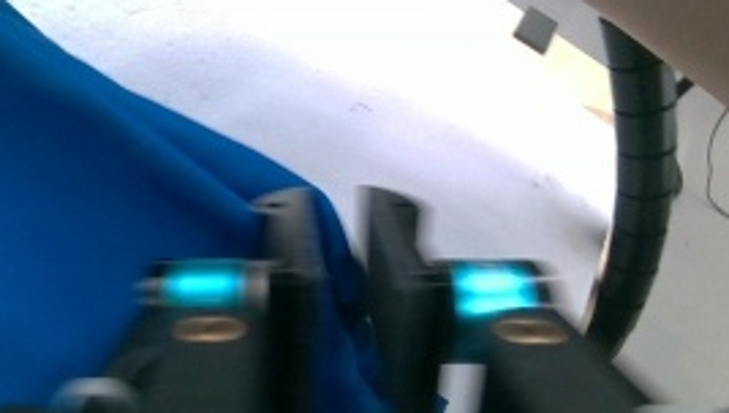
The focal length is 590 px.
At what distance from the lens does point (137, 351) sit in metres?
0.07

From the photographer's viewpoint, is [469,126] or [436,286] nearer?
[436,286]

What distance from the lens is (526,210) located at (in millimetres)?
224

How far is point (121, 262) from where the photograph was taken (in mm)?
127

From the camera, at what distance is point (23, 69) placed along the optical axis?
0.14m

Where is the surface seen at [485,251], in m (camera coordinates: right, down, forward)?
(0.039, 0.015, 0.200)

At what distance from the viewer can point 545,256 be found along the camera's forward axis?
0.21 m

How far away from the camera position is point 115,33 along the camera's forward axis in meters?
0.19

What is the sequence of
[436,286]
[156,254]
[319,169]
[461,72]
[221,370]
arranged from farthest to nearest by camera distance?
1. [461,72]
2. [319,169]
3. [156,254]
4. [436,286]
5. [221,370]

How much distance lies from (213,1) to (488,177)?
0.12 m

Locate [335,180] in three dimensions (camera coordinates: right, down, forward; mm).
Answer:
(-10, -8, 190)

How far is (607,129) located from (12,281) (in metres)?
0.26

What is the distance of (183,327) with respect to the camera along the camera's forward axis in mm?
71

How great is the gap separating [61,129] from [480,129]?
0.530 ft

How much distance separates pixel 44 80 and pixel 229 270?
91 mm

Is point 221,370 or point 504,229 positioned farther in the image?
point 504,229

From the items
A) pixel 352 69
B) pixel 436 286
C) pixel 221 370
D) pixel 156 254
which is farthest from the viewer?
pixel 352 69

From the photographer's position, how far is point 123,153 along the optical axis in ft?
0.46

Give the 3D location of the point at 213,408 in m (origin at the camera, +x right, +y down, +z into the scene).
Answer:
(-0.015, 0.020, 0.057)

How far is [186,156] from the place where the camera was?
14.9 centimetres

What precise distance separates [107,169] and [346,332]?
0.239ft

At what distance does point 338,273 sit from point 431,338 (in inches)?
1.39

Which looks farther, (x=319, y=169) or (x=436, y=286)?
(x=319, y=169)
